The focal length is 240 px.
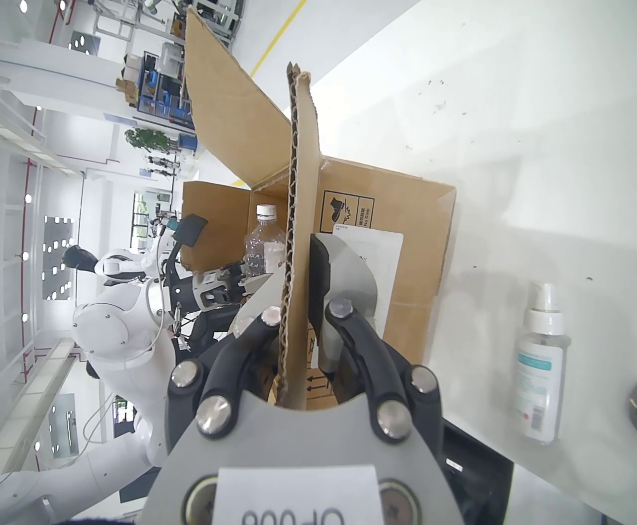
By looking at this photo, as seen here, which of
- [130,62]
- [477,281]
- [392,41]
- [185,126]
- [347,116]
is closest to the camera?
[477,281]

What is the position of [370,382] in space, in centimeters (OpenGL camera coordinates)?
(1.6, -3.5, -6.5)

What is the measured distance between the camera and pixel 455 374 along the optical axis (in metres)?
0.281

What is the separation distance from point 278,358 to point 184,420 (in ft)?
0.115

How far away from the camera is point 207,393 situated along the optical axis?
62mm

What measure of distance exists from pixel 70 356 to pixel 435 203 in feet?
26.380

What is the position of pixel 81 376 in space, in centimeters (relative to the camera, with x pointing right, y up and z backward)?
(-519.6, -271.8, -517.6)

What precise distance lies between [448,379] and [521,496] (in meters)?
0.128

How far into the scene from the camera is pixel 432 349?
30.6 centimetres

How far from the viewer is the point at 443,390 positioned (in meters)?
0.292

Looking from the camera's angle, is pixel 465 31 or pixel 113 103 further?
pixel 113 103

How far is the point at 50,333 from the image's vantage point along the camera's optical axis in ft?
17.379

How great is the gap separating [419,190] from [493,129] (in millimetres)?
144

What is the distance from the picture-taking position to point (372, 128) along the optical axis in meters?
0.411

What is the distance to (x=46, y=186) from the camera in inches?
209.95

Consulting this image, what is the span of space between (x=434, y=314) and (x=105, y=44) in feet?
23.271

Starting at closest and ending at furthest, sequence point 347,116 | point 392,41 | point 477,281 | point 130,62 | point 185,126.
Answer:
point 477,281
point 392,41
point 347,116
point 130,62
point 185,126

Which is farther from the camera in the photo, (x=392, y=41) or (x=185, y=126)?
(x=185, y=126)

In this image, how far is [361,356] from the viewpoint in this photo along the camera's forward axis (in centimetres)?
7.2

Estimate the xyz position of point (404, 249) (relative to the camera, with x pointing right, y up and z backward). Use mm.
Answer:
(84, 6, -215)

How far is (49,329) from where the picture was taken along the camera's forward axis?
528.1 cm

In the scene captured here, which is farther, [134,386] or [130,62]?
[130,62]

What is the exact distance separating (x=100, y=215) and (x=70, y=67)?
124.59 inches
